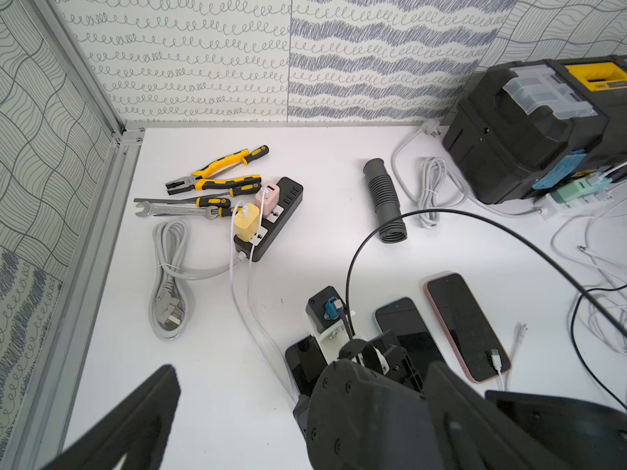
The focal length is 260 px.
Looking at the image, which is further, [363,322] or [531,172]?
[531,172]

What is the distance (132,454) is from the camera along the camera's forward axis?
7.7 centimetres

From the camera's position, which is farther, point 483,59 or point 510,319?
point 483,59

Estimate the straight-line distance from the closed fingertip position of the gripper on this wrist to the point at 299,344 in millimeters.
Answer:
306

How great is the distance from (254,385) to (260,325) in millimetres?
75

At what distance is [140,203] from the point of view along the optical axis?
0.465 m

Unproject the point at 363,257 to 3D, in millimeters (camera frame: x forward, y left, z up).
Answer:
(475, -88, -37)

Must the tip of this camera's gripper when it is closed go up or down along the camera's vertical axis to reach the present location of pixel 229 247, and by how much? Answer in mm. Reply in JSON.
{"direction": "up", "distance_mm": 28}

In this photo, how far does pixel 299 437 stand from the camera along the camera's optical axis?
343 mm

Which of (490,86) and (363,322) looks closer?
(363,322)

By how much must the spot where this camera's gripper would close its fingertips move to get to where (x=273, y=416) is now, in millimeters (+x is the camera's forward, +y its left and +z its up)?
(254, 50, -175)

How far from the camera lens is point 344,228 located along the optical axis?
1.637 ft

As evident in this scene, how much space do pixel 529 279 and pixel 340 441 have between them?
0.508 m

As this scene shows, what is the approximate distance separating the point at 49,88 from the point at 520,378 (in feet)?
2.840

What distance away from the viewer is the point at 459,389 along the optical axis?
0.270 ft

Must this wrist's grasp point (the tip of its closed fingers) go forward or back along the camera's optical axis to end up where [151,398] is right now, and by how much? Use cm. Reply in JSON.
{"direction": "back", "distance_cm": 1.7}

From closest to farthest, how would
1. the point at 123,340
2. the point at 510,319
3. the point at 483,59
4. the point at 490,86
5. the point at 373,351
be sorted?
1. the point at 373,351
2. the point at 123,340
3. the point at 510,319
4. the point at 490,86
5. the point at 483,59

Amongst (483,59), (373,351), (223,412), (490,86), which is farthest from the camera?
(483,59)

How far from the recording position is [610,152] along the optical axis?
477 millimetres

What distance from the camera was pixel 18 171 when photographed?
35.9cm

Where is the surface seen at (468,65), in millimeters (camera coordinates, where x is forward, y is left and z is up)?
(589, -340, 352)

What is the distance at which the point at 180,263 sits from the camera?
42.4cm

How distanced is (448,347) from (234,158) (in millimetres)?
492

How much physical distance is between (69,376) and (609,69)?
1.024 meters

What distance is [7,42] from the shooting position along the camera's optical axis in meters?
0.347

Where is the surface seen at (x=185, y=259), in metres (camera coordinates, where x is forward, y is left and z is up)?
(0.433, 0.215, -0.037)

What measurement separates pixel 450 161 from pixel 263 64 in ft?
1.499
